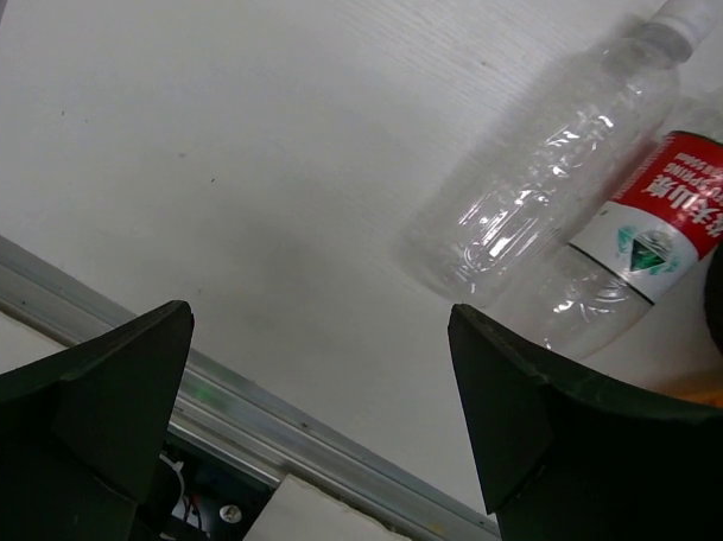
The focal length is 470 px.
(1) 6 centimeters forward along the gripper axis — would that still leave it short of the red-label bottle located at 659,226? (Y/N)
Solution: Y
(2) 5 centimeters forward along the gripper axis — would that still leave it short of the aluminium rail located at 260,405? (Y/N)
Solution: Y
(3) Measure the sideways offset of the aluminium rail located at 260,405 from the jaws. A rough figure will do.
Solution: It's 2 inches left.
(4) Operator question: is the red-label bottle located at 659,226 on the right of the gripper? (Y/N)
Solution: Y
